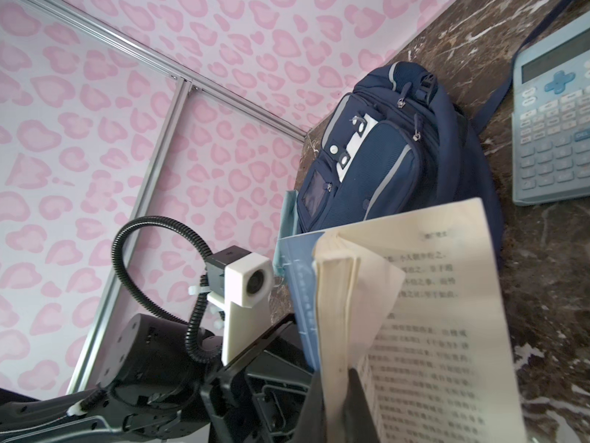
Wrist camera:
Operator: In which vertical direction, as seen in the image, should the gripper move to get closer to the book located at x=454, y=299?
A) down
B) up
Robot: B
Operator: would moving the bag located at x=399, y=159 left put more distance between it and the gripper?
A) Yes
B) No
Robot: B
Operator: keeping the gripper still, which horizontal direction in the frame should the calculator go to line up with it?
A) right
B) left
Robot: B
